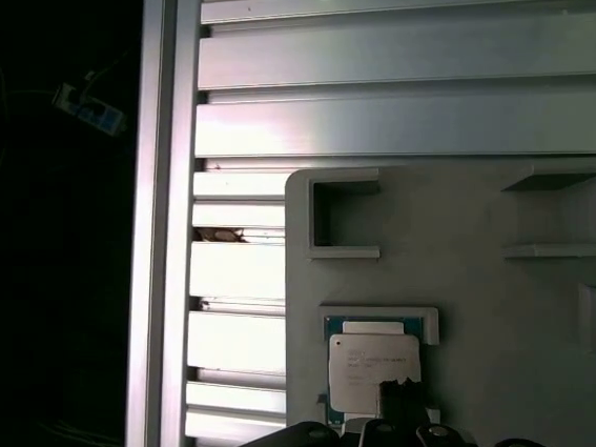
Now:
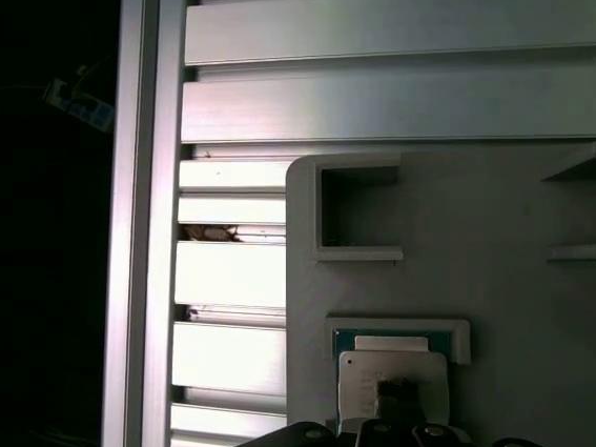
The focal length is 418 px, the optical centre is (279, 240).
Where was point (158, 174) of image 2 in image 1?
[174, 183]
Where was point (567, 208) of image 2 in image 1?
[522, 214]
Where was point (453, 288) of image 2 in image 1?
[426, 282]
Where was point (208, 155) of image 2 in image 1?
[218, 167]
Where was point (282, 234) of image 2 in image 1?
[282, 235]
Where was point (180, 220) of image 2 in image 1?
[194, 223]
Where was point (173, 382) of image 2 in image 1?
[189, 363]
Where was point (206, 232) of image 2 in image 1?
[216, 234]
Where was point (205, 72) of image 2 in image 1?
[215, 94]
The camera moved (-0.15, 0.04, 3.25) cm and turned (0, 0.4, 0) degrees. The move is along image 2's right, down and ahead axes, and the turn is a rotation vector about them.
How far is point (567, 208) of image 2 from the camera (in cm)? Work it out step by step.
In image 1: (522, 214)
Lens distortion: small
Without the rotation = (522, 214) rotated by (0, -0.4, 0) degrees = (518, 214)
Shift in x = 518 − 567 = -49 px
Pixels from centre = 518 − 279 = 239 px
Depth = (focal length × move right − pixels from centre × move ahead) / shift = (418 × (-0.15) − 239 × 3.25) / (-49) = (-62.7 − 776.75) / (-49) = -839.45 / (-49) = 17.1 cm
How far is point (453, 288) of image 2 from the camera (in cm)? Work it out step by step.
In image 1: (426, 282)
Lens distortion: small
Without the rotation = (426, 282) rotated by (0, -0.4, 0) degrees = (423, 282)
Shift in x = 423 − 453 = -30 px
Pixels from centre = 423 − 279 = 144 px
Depth = (focal length × move right − pixels from centre × move ahead) / shift = (418 × (-0.15) − 144 × 3.25) / (-30) = (-62.7 − 468) / (-30) = -530.7 / (-30) = 17.7 cm
